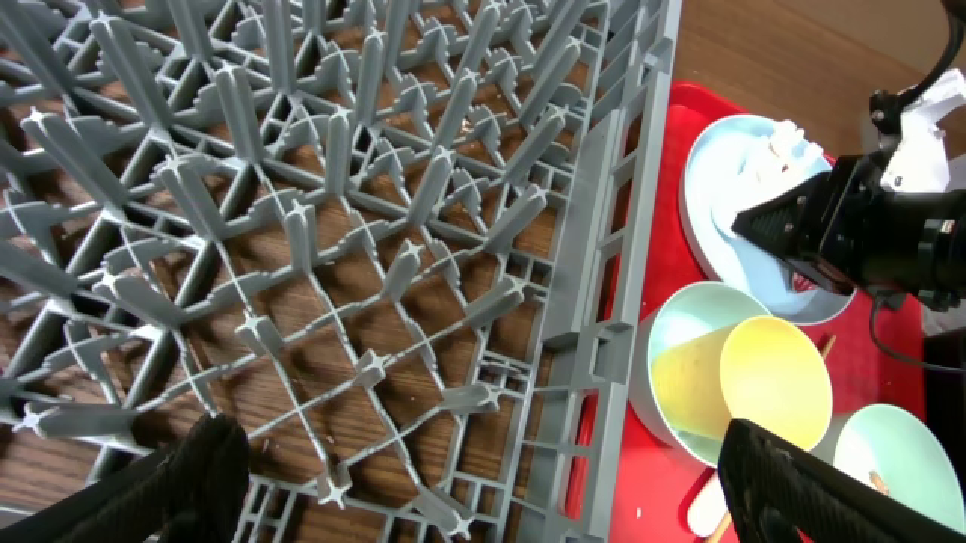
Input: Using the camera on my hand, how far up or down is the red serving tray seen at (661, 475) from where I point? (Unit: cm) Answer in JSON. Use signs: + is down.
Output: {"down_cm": 19.4}
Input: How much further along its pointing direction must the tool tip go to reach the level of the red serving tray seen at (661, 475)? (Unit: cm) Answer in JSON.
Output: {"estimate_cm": 16.3}
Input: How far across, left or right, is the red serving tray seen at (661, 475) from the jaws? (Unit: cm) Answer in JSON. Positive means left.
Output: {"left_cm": -11.9}
